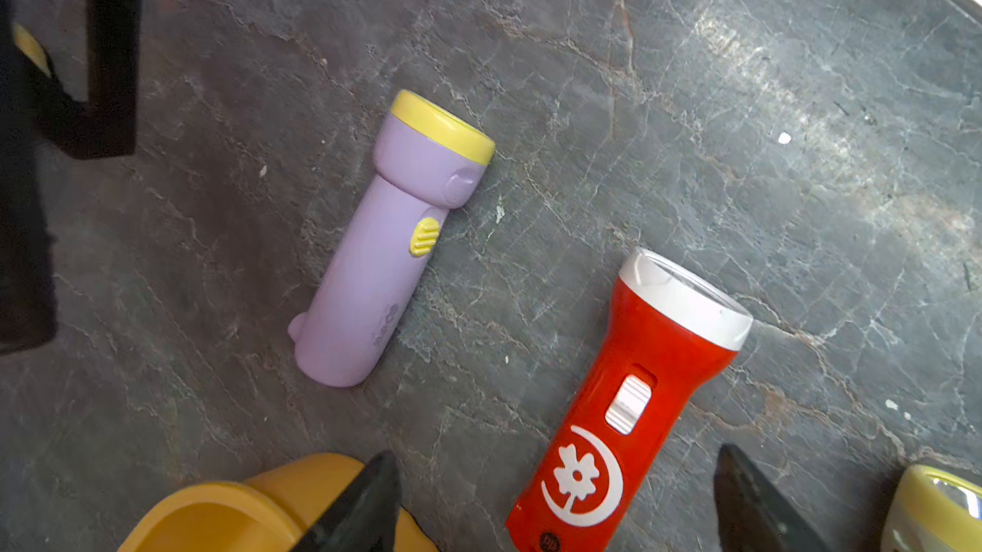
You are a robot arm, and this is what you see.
- Is the red flashlight @ x=679, y=328 left or right of the fingertips from this viewpoint?
- right
- When the white emblem @ x=577, y=472 is moved to the red flashlight @ x=679, y=328, is the motion up or down in the image?
- up
